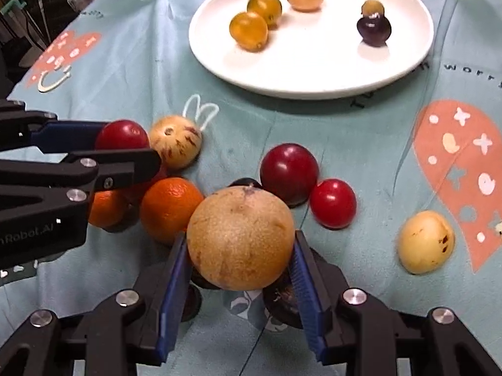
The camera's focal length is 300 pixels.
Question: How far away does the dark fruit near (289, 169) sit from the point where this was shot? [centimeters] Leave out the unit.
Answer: 18.9

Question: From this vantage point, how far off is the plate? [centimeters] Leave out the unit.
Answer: 27.4

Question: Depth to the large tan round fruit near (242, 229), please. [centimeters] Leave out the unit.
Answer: 9.8

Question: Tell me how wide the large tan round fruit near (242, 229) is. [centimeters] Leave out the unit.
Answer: 3.8

